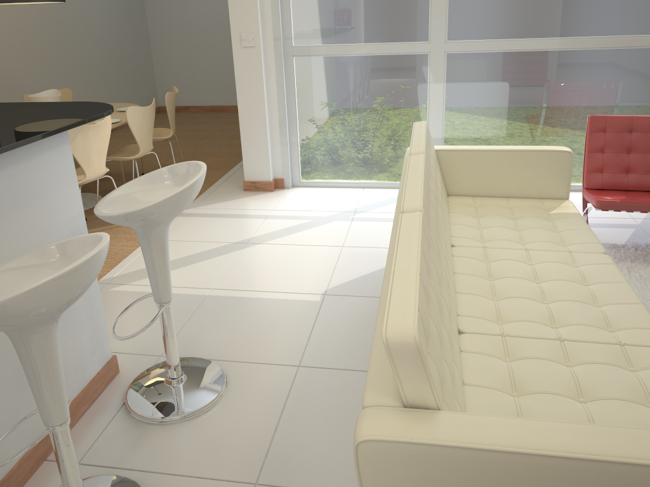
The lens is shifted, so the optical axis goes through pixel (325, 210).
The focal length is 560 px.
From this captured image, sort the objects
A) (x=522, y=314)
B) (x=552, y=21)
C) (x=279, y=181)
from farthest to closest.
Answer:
(x=279, y=181) → (x=552, y=21) → (x=522, y=314)

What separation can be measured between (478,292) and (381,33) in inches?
117

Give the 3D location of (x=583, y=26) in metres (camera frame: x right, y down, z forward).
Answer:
(2.02, -1.44, 4.41)

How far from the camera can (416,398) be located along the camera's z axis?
1.24 meters

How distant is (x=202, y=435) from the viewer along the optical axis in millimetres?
2237

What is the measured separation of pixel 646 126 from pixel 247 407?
3.14 meters

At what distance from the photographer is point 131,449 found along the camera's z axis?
218 cm

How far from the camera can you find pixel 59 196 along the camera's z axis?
87.0 inches

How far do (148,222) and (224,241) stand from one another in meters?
2.04

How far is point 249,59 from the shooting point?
15.8 ft

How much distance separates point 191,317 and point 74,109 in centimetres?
128

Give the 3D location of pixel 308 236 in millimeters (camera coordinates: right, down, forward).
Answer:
(-124, 190, 4135)

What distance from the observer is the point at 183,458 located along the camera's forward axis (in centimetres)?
213

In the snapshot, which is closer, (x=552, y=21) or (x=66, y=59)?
(x=552, y=21)

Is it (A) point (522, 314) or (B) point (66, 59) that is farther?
(B) point (66, 59)

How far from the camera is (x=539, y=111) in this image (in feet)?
15.4

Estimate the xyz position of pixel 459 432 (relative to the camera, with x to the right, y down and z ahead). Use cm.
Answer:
(28, 46, 117)

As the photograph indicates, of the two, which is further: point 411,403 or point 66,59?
point 66,59

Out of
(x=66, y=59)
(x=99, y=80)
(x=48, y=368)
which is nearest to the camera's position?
(x=48, y=368)

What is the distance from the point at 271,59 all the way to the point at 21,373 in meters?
3.46

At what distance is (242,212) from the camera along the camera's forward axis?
467cm

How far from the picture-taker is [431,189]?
2451 millimetres

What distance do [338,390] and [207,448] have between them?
1.99 ft
